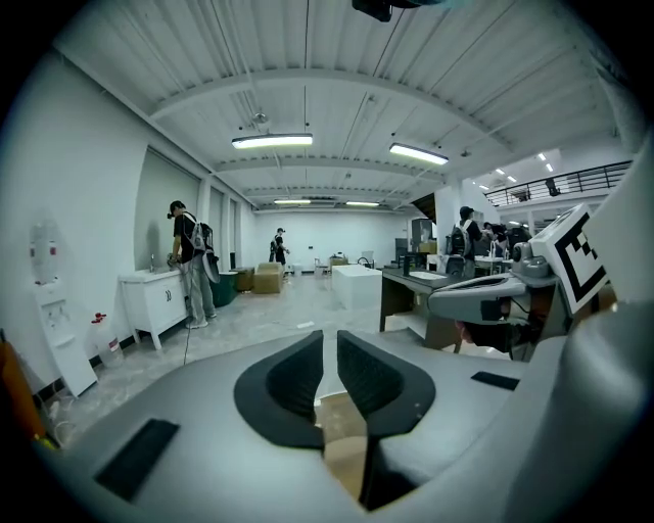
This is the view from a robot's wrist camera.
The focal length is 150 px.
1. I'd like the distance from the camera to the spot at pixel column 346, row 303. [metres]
2.623 m
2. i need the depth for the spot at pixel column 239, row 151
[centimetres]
244.9 cm
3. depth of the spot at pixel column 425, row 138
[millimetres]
2102 mm
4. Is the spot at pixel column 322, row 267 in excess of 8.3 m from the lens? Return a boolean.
False
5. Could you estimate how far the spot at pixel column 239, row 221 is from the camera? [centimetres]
452.6 cm
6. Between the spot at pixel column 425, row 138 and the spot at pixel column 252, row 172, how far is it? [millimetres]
3849 mm
